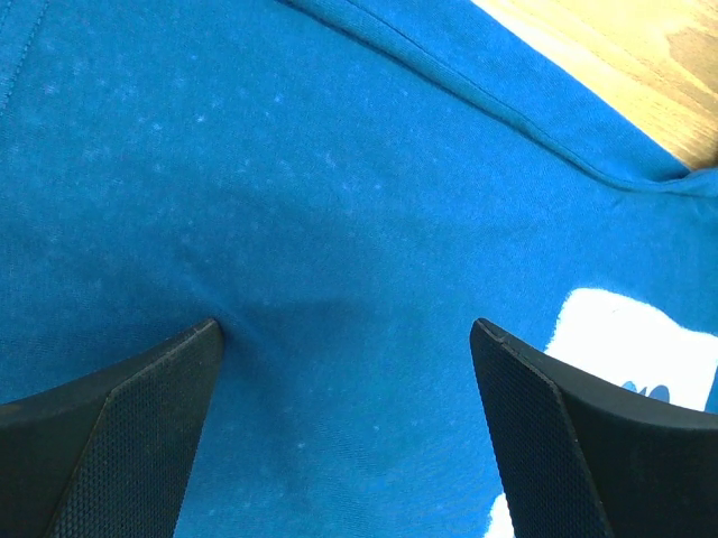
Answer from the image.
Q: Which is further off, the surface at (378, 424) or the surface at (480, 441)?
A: surface at (480, 441)
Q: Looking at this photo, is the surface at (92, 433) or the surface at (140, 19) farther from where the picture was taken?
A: surface at (140, 19)
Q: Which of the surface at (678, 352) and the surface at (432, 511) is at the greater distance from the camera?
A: surface at (678, 352)
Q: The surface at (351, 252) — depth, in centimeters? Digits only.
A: 17.2
